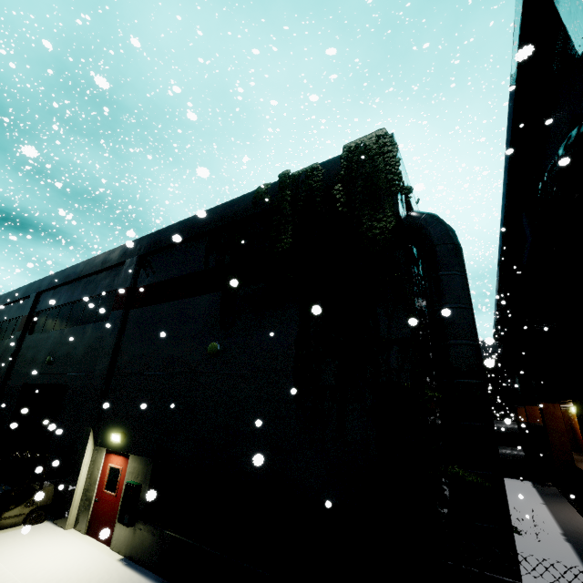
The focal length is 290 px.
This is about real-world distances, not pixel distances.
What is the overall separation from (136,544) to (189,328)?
19.6 feet

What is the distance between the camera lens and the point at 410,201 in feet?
28.3

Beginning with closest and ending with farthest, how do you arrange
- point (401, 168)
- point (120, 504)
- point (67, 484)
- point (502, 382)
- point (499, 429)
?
1. point (401, 168)
2. point (120, 504)
3. point (67, 484)
4. point (499, 429)
5. point (502, 382)

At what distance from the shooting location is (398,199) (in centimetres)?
683

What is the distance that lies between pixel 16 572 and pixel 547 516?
19876mm

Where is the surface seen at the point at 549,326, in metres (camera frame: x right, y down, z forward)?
(13.91, 1.89, 15.70)

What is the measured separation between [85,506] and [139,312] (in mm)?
6589

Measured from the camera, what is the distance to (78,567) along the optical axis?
7.41 metres

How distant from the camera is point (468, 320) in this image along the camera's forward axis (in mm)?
6570

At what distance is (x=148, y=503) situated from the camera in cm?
827

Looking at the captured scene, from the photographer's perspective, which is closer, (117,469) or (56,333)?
(117,469)

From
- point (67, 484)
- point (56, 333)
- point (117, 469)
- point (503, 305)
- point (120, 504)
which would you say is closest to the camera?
point (120, 504)

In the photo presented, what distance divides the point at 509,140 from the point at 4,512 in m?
22.9

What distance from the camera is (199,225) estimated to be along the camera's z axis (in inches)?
435

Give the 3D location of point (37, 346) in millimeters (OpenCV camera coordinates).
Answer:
(-13966, 3034, 16047)

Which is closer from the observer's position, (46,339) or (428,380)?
(428,380)

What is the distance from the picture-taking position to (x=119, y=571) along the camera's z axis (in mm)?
7344

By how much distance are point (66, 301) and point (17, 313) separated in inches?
291

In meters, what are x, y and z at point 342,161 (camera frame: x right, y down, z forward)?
(1.41, -3.62, 8.13)

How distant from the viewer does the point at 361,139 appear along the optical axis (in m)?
8.03

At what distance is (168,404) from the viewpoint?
9.06m

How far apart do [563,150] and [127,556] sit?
556 inches
